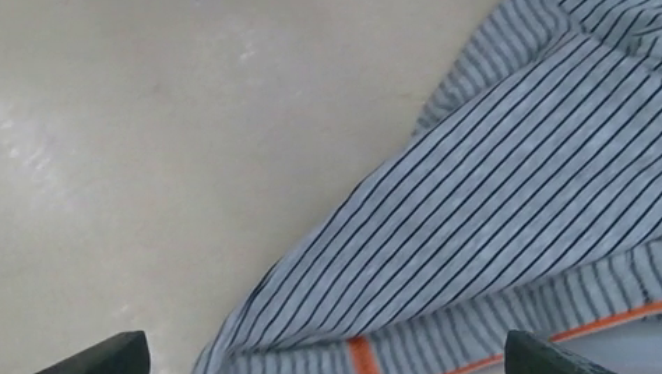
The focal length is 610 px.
Query: Estimate depth: the surface at [231, 134]. Measure in centimeters.
Result: 28.7 cm from the camera.
Query: Judge whether the surface at [323, 53] lies more than 46 cm away from the camera. Reply YES or NO.
Result: NO
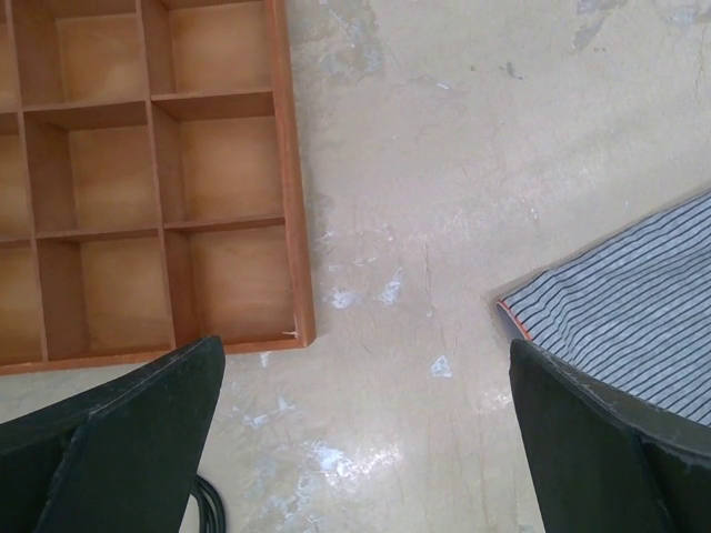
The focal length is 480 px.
Query: Estimate depth: the surface at [147, 30]. Measure in centimeters.
Result: 33.3 cm from the camera.
Query: Judge whether the surface at [200, 40] lies more than 20 cm away from the camera. Reply YES or NO.
Result: YES
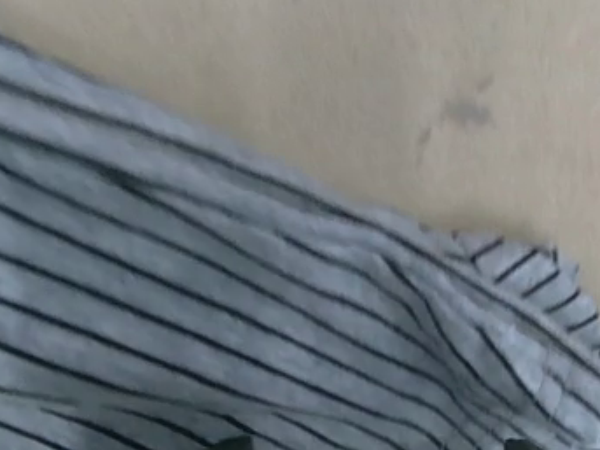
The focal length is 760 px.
Query: Estimate depth: the surface at [160, 163]. Measure in centimeters.
Result: 13.1 cm from the camera.
Query: Judge whether the surface at [95, 165] lies more than 20 cm away from the camera. Reply YES or NO.
Result: NO
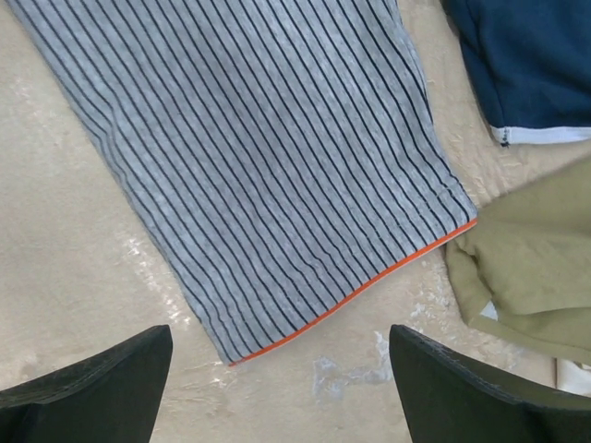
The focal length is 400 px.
Query: Estimate depth: the surface at [560, 95]. Measure in centimeters.
Result: 21.5 cm from the camera.
Query: Judge whether the surface at [222, 155] lies more than 10 cm away from the camera. Reply YES or NO.
Result: YES
